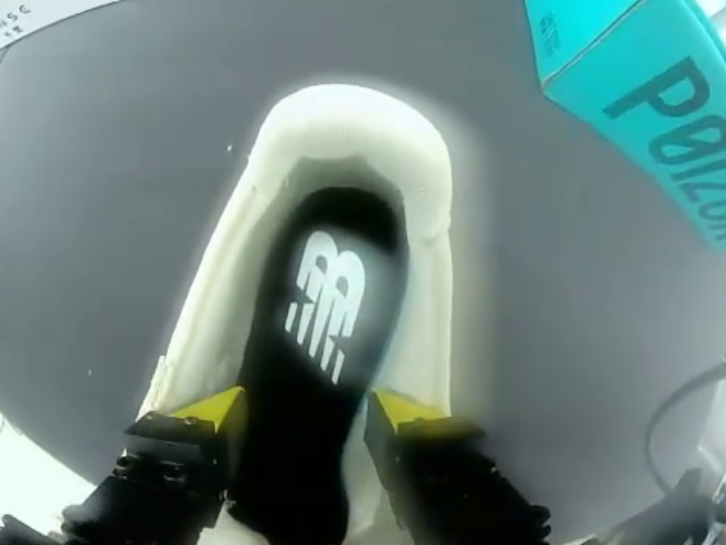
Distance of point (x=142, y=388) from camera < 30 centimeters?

Yes

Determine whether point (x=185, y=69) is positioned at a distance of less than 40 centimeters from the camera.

Yes

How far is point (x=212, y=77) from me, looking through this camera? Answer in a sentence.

Point (x=212, y=77) is at a depth of 16.3 centimeters.

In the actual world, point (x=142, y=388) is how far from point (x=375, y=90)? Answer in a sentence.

Taking depth into account, point (x=142, y=388) and point (x=375, y=90) are 23.6 centimeters apart.

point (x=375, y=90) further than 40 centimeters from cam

No

